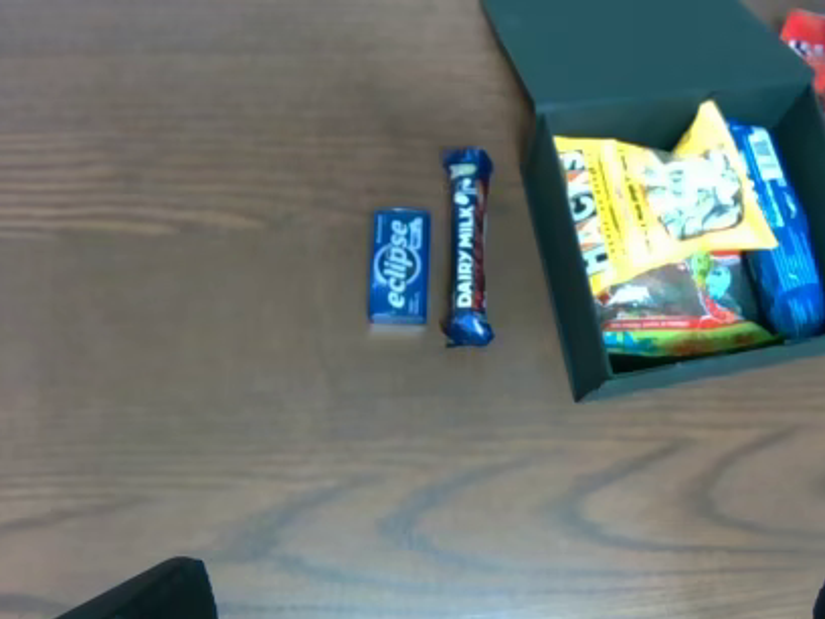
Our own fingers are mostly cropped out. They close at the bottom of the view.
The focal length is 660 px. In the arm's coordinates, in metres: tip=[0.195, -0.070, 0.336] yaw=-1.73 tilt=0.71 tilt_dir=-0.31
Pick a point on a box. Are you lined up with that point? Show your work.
Box: at (621, 61)
Spot straight below the gripper: (434, 543)
Gap right in the picture: about 0.115 m
Gap up in the picture: about 0.326 m
Picture right, in the arm's axes = (cos(yaw), sin(yaw)) = (cos(-1.73), sin(-1.73)) = (-0.159, -0.987)
Picture up, in the arm's axes = (-sin(yaw), cos(yaw)) = (0.987, -0.159)
Move = gap right * picture right + gap up * picture up = 0.115 * (-0.159, -0.987) + 0.326 * (0.987, -0.159) = (0.303, -0.165) m
New position = tip + move = (0.195, -0.070) + (0.303, -0.165) = (0.498, -0.235) m
Distance to move = sqrt(0.303^2 + (-0.165)^2) = 0.345 m
Lined up (within 0.02 m)? 0.345 >= 0.02, so no
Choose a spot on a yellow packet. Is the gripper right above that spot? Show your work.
Yellow packet: at (662, 205)
Spot straight below the gripper: (434, 543)
Gap right in the picture: about 0.142 m
Gap up in the picture: about 0.222 m
Picture right, in the arm's axes = (cos(yaw), sin(yaw)) = (cos(-1.73), sin(-1.73)) = (-0.159, -0.987)
Picture up, in the arm's axes = (-sin(yaw), cos(yaw)) = (0.987, -0.159)
Move = gap right * picture right + gap up * picture up = 0.142 * (-0.159, -0.987) + 0.222 * (0.987, -0.159) = (0.197, -0.175) m
New position = tip + move = (0.195, -0.070) + (0.197, -0.175) = (0.392, -0.245) m
Distance to move = sqrt(0.197^2 + (-0.175)^2) = 0.264 m
Lined up (within 0.02 m)? 0.264 >= 0.02, so no
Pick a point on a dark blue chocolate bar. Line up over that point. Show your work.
Dark blue chocolate bar: at (470, 168)
Spot straight below the gripper: (434, 543)
Gap right in the picture: about 0.014 m
Gap up in the picture: about 0.255 m
Picture right, in the arm's axes = (cos(yaw), sin(yaw)) = (cos(-1.73), sin(-1.73)) = (-0.159, -0.987)
Picture up, in the arm's axes = (-sin(yaw), cos(yaw)) = (0.987, -0.159)
Move = gap right * picture right + gap up * picture up = 0.014 * (-0.159, -0.987) + 0.255 * (0.987, -0.159) = (0.249, -0.054) m
New position = tip + move = (0.195, -0.070) + (0.249, -0.054) = (0.444, -0.124) m
Distance to move = sqrt(0.249^2 + (-0.054)^2) = 0.255 m
Lined up before moving (within 0.02 m)? 0.255 >= 0.02, so no
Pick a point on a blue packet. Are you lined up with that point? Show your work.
Blue packet: at (403, 225)
Spot straight below the gripper: (434, 543)
Gap right in the picture: about -0.031 m
Gap up in the picture: about 0.211 m
Picture right, in the arm's axes = (cos(yaw), sin(yaw)) = (cos(-1.73), sin(-1.73)) = (-0.159, -0.987)
Picture up, in the arm's axes = (-sin(yaw), cos(yaw)) = (0.987, -0.159)
Move = gap right * picture right + gap up * picture up = -0.031 * (-0.159, -0.987) + 0.211 * (0.987, -0.159) = (0.213, -0.003) m
New position = tip + move = (0.195, -0.070) + (0.213, -0.003) = (0.408, -0.073) m
Distance to move = sqrt(0.213^2 + (-0.003)^2) = 0.213 m
Lined up (within 0.02 m)? 0.213 >= 0.02, so no
